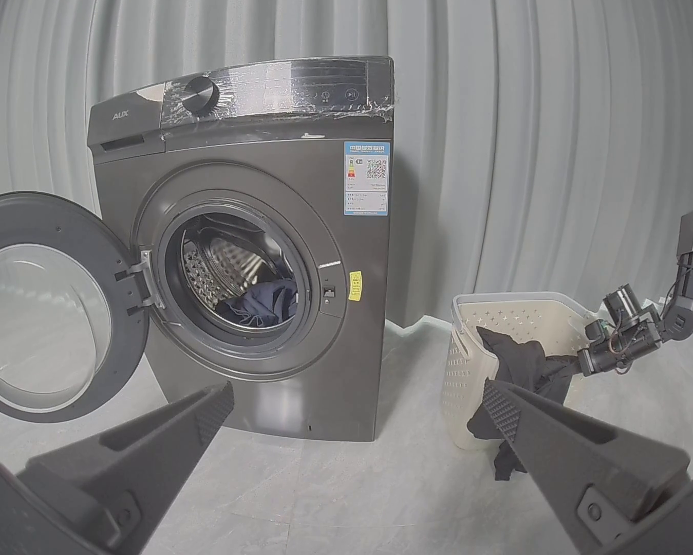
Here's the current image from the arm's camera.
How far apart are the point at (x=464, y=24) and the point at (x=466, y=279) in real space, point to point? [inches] Around 38.6in.
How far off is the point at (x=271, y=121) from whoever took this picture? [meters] Roughly 0.340m.
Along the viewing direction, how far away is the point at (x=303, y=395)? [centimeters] Roughly 57.9cm from the viewpoint.
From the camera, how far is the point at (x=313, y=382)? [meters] Maybe 0.558m.
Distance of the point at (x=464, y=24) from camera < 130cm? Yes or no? Yes.
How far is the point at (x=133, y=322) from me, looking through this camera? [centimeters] Estimated at 46.3cm.
